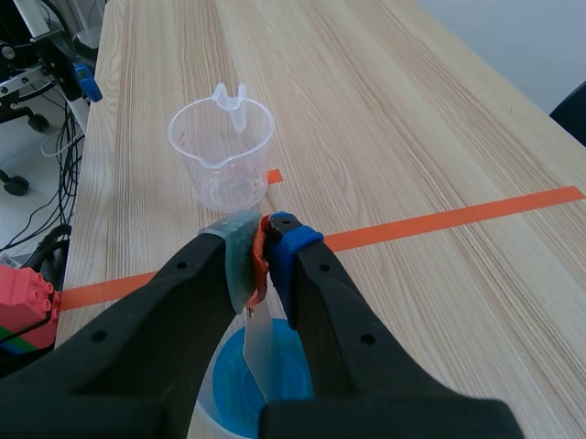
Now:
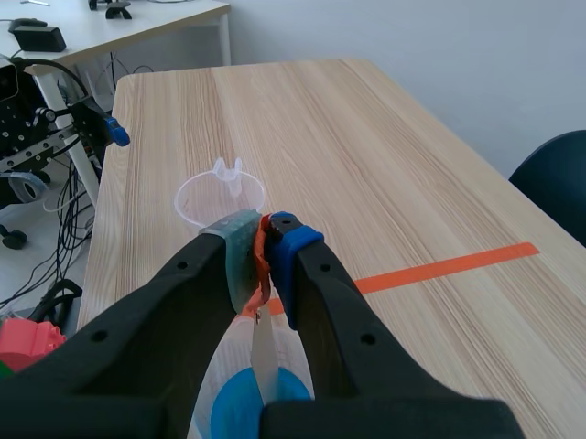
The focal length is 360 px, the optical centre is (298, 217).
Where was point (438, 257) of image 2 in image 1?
[469, 201]
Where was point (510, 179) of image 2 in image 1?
[552, 115]
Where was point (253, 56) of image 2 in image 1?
out of view
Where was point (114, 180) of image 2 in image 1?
[105, 115]
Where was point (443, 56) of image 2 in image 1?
out of view
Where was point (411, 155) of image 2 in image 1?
[439, 88]
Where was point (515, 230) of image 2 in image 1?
[557, 173]
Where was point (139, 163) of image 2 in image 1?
[132, 95]
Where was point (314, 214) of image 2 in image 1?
[329, 152]
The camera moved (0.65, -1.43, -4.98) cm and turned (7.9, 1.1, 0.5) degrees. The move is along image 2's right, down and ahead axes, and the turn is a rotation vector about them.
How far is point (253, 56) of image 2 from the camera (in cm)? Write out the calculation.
Match in image 1: out of view, so can't triangulate
Estimated depth ≈ 131.1 cm
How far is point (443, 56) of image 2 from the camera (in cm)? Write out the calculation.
Match in image 1: out of view, so can't triangulate
Estimated depth ≈ 96.8 cm
